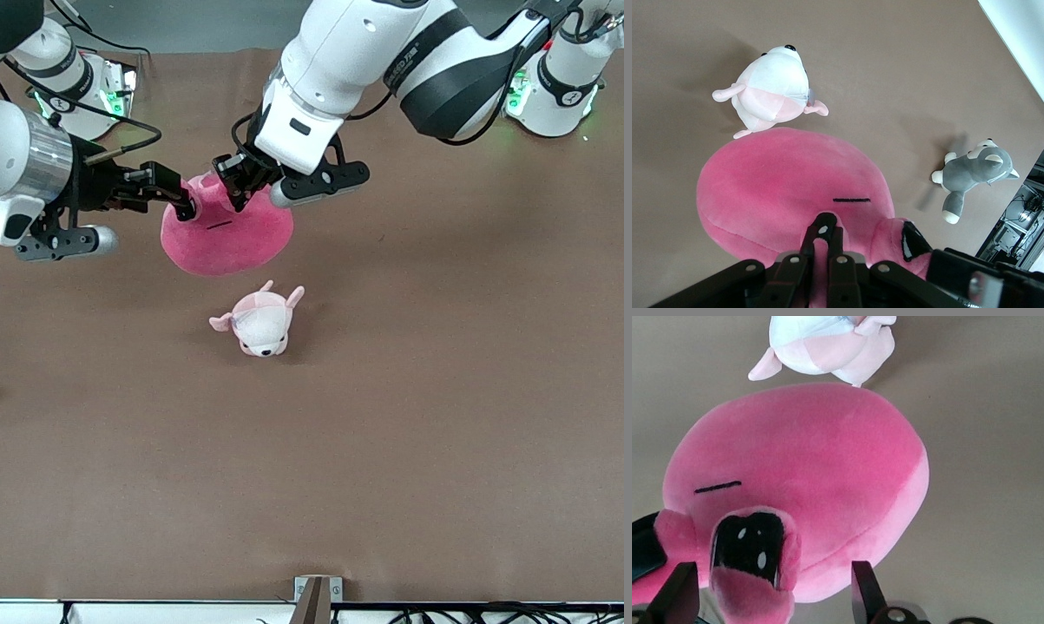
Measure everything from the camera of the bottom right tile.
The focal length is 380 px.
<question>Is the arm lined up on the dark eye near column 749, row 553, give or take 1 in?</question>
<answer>Yes</answer>
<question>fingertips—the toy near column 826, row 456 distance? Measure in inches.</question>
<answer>2.4 in</answer>
